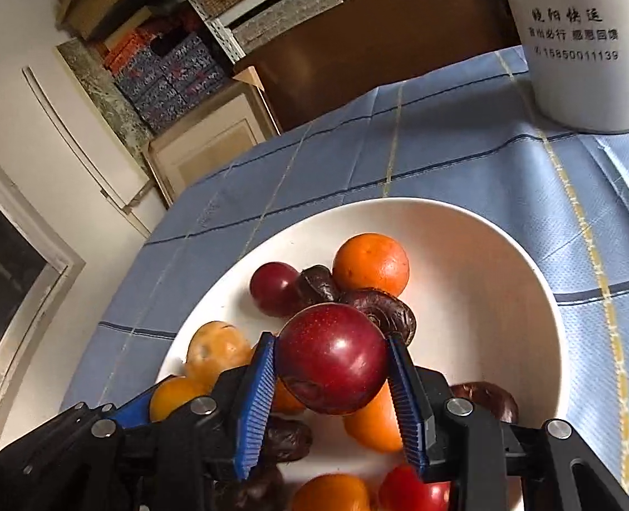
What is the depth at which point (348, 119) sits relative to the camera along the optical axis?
470mm

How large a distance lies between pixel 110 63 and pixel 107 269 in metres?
0.945

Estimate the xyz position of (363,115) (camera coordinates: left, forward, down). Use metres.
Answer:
(-0.068, 0.453, -0.198)

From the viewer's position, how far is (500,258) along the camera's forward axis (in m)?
0.162

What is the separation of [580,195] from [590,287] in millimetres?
81

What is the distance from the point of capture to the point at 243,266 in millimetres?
277

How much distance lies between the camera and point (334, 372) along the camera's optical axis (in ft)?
0.344

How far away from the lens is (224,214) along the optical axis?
473 millimetres

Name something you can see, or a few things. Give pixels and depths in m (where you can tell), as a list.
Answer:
- tall white jug (586, 4)
- white oval plate (525, 298): 0.140 m
- dark red plum (333, 357): 0.106 m

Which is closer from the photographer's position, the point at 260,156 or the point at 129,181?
the point at 260,156

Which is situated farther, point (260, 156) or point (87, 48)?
point (87, 48)

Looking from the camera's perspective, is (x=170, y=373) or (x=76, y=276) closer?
(x=170, y=373)

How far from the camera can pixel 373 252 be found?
0.193 meters

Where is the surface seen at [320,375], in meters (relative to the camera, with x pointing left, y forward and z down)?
(-0.002, 0.105, 0.038)

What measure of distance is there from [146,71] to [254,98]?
60.9 centimetres

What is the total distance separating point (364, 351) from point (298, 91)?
1128 millimetres

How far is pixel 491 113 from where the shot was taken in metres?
0.305

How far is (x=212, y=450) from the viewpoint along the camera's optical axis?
68 mm
